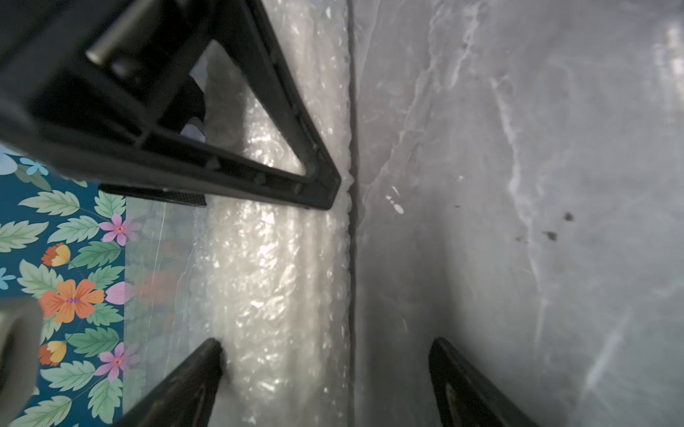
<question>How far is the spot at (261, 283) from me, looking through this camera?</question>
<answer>~0.09 m</answer>
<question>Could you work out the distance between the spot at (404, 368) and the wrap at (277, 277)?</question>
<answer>~0.07 m</answer>
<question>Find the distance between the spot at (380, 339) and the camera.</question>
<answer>~0.12 m</answer>
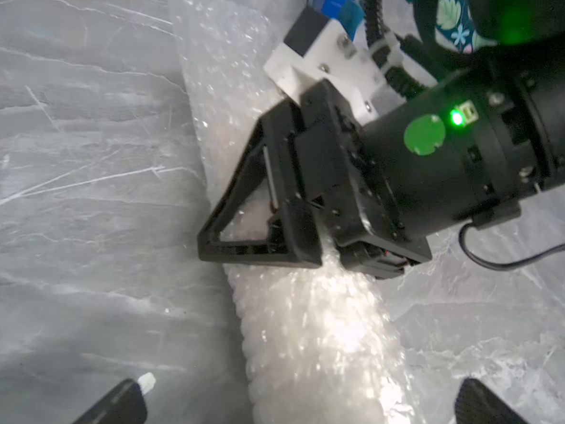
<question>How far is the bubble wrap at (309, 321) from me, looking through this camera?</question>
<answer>~0.14 m</answer>
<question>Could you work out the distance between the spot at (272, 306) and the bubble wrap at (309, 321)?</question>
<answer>~0.02 m</answer>
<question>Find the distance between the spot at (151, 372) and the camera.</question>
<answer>~0.18 m</answer>
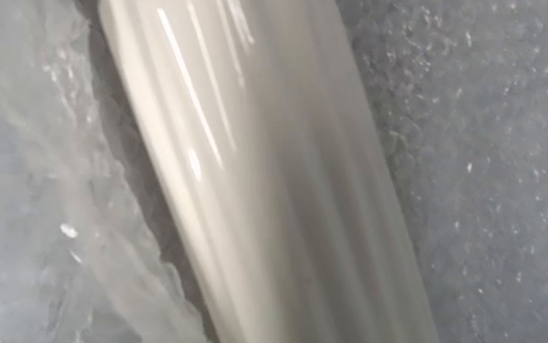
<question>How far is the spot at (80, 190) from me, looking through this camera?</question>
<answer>~0.14 m</answer>
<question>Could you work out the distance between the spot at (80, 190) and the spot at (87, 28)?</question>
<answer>~0.05 m</answer>
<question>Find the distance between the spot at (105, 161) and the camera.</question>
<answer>~0.14 m</answer>
